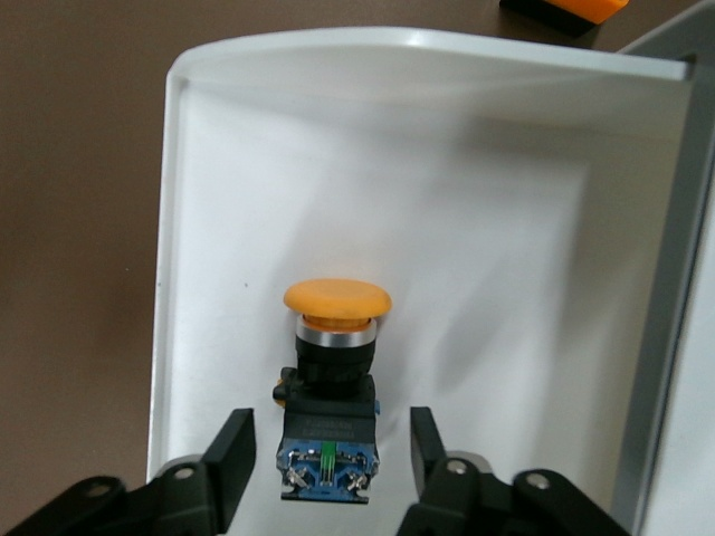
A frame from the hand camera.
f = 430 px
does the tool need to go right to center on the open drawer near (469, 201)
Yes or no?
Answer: Yes
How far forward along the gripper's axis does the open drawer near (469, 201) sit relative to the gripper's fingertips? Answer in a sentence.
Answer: In the pointing direction, the distance still to close between the jaws and the open drawer near (469, 201) is 2.0 cm.
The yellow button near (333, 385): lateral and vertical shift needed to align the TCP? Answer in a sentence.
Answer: To face the yellow button near (333, 385) head-on, the hand should translate 0.1 cm right and 1.7 cm up.
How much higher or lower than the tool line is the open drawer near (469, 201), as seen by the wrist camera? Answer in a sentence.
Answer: To line the gripper up with the open drawer near (469, 201) in its own frame, it must move 8.5 cm up.
